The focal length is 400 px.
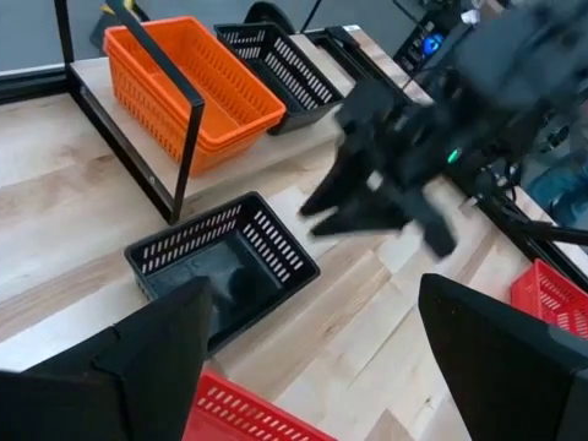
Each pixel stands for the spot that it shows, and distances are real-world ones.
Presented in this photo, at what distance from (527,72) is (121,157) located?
381 millimetres

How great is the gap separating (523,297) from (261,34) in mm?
537

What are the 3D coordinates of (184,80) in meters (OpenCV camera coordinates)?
(-0.077, -0.098, 0.275)

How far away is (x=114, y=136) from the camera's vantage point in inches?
17.33

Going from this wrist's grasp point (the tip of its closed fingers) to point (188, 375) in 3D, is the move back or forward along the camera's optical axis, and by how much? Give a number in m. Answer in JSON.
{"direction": "back", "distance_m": 0.024}

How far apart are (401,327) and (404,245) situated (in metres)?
0.13

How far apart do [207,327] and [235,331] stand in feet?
0.90

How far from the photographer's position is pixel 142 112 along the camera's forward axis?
393 mm

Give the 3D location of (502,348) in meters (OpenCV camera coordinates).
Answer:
(0.038, 0.023, 0.073)

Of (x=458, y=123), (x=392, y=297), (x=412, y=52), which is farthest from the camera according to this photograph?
(x=412, y=52)

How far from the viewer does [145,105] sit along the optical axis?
38.7cm

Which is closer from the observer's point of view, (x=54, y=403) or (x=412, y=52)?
(x=54, y=403)

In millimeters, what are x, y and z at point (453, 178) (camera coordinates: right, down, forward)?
(293, -77, 738)

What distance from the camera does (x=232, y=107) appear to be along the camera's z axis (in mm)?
442

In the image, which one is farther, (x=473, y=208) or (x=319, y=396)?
(x=473, y=208)

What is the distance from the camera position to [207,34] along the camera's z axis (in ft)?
1.38

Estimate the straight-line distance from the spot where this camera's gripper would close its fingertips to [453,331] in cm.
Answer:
3.6

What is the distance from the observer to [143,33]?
11.02 inches

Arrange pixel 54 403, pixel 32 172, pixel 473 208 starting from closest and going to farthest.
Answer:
pixel 54 403 → pixel 32 172 → pixel 473 208

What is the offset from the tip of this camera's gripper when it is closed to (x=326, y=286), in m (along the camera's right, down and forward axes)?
(0.032, 0.057, 0.357)

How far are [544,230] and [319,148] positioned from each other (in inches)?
16.74

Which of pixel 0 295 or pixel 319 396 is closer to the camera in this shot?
pixel 0 295

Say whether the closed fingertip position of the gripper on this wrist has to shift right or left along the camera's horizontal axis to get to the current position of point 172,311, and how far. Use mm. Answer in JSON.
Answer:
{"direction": "left", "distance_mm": 31}

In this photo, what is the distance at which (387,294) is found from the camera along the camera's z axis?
50.7cm

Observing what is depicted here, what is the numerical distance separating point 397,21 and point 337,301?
11.105 ft

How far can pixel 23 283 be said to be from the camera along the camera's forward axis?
318 millimetres

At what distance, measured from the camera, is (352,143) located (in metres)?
0.35
